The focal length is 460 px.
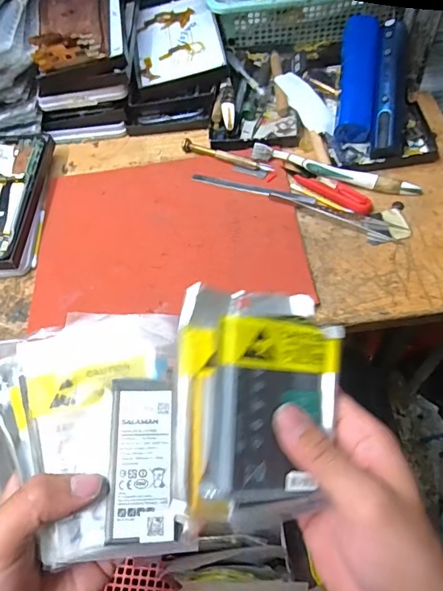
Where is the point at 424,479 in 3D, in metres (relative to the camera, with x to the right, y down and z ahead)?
(0.359, 0.327, 0.817)

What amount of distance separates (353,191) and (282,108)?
0.455ft

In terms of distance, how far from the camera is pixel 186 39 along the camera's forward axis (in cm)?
53.5

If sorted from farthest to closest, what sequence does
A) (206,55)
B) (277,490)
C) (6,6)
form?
(206,55) > (6,6) > (277,490)

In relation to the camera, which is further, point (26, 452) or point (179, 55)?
point (179, 55)

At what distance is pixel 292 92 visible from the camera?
50.0cm

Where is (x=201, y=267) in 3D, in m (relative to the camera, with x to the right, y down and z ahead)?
(-0.018, -0.025, 0.420)

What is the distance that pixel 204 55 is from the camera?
0.514m

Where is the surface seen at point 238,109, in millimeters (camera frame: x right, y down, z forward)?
(19, -207, 510)

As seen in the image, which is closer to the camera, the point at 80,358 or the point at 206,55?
the point at 80,358

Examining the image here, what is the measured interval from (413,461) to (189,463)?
2.355 ft

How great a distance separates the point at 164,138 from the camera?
0.517 meters

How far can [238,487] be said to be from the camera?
0.247 m

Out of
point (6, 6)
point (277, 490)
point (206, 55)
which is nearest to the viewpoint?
point (277, 490)

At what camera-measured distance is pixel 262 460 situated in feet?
0.831

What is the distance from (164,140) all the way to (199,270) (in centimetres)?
18.6

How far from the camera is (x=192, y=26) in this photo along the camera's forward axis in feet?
1.783

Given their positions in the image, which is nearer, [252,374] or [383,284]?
[252,374]

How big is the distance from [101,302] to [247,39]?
1.216 ft

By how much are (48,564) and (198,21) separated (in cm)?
56.2

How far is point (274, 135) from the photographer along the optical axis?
494 millimetres

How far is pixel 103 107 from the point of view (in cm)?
50.3

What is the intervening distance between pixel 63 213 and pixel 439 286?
1.185 ft
